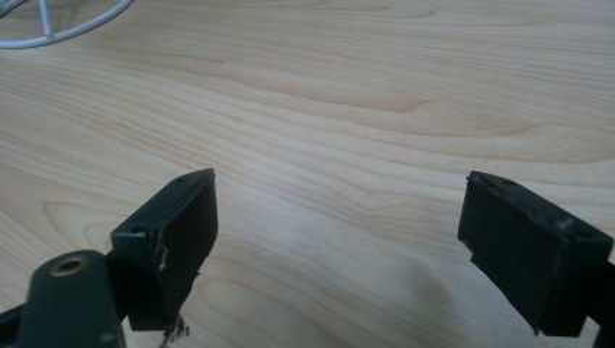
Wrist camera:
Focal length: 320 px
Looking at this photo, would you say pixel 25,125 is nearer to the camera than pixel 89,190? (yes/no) no
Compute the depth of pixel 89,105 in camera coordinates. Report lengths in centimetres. It's roughly 19.9 centimetres from the lens.
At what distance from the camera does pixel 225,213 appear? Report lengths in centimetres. Maybe 13.8 centimetres.
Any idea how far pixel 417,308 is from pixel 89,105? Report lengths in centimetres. I'd say 21.8 centimetres.
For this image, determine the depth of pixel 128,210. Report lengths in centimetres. That's 14.4 centimetres.
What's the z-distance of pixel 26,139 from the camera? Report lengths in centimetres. About 18.5 centimetres.
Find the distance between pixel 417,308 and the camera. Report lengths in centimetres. I'd say 10.6 centimetres.
